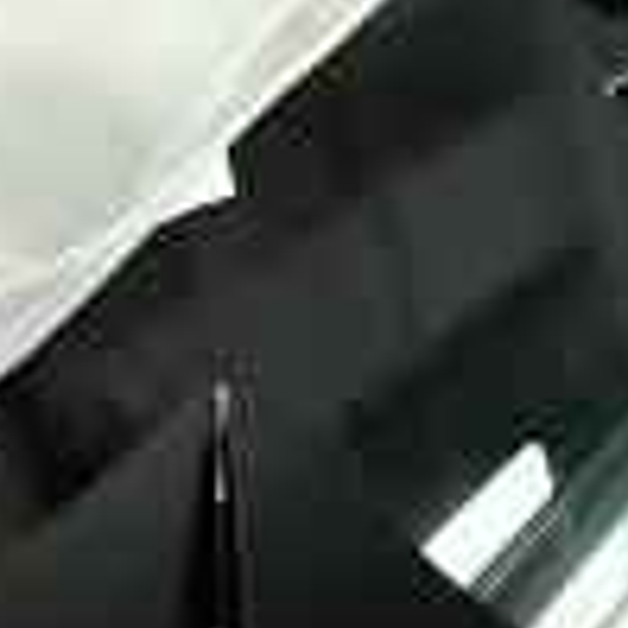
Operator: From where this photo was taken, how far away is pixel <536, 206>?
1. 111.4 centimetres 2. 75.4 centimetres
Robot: 2. 75.4 centimetres
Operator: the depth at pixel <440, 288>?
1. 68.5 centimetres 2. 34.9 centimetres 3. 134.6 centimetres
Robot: 1. 68.5 centimetres
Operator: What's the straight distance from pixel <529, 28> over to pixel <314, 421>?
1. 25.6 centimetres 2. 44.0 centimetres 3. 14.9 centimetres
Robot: 1. 25.6 centimetres
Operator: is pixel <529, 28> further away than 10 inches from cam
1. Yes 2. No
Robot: 1. Yes
